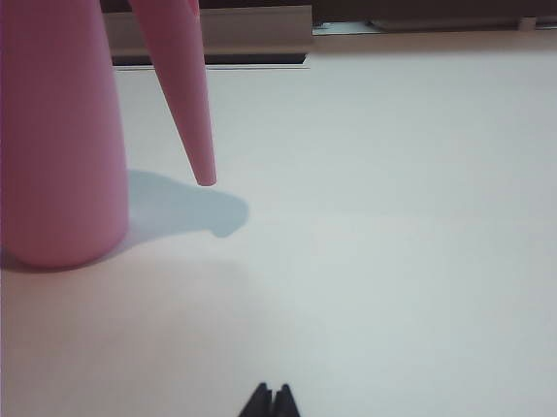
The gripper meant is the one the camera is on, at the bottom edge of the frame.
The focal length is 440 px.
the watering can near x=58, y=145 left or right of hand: Left
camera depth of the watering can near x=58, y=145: 260 mm
